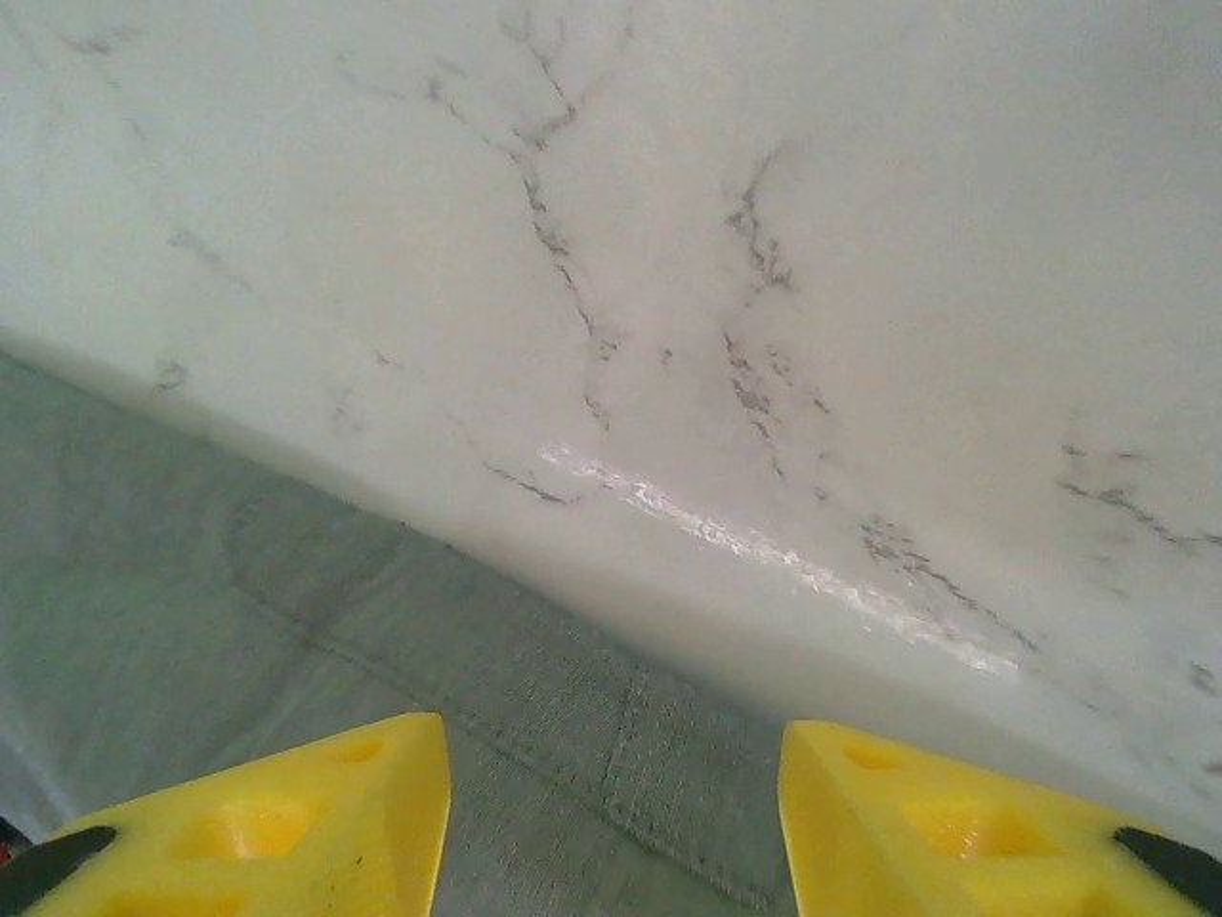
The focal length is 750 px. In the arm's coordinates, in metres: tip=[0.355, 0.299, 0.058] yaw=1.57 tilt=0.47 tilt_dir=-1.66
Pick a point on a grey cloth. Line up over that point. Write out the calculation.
Grey cloth: pixel (285, 612)
Going straight down, the gripper lands at: (734, 583)
Gap right in the image ≈ -0.091 m
Gap up in the image ≈ -0.021 m
Image right, in the arm's axes = (cos(yaw), sin(yaw)) = (cos(1.57), sin(1.57)) = (0.001, 1.000)
Image up, in the arm's axes = (-sin(yaw), cos(yaw)) = (-1.000, 0.001)
Move = gap right · image right + gap up · image up = -0.091 · (0.001, 1.000) + (-0.021) · (-1.000, 0.001) = (0.021, -0.091) m
Target = tip + move = (0.355, 0.299) + (0.021, -0.091) = (0.376, 0.208) m
Length of the move = √(0.021² + (-0.091)²) = 0.093 m
Lined up to begin with (within 0.02 m)? 0.093 ≥ 0.02, so no
